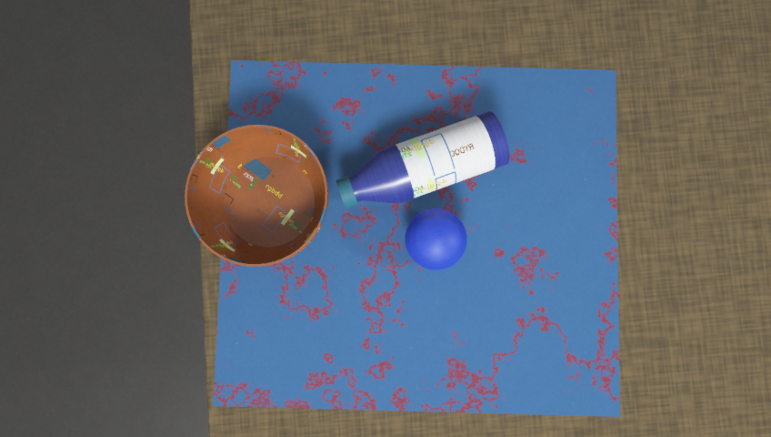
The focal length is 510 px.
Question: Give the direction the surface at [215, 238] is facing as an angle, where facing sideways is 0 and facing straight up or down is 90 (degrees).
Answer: 16

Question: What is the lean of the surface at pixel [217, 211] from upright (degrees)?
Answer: 32

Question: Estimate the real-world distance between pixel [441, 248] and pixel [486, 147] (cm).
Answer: 10.6

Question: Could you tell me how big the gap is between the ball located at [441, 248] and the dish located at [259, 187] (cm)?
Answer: 8.0

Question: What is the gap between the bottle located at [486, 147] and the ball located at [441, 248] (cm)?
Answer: 1.6

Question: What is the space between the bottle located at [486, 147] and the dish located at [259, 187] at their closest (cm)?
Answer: 0.9

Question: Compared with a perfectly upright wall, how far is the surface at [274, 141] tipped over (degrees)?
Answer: 21

